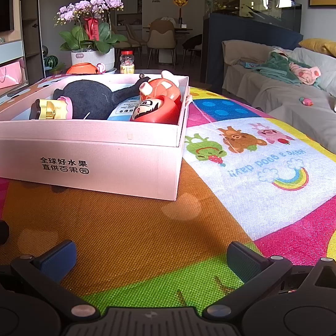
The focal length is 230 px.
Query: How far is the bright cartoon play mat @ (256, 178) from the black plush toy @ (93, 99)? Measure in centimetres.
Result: Close to 20.7 cm.
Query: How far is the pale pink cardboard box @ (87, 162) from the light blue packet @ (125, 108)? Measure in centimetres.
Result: Close to 10.9 cm.
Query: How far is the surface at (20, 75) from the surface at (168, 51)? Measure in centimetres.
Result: Close to 257.2 cm.
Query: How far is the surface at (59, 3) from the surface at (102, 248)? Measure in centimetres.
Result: Close to 398.0 cm.
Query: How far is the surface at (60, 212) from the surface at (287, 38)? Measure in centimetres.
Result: Close to 238.1 cm.
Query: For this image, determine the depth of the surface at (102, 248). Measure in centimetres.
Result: About 14.7 cm from the camera.
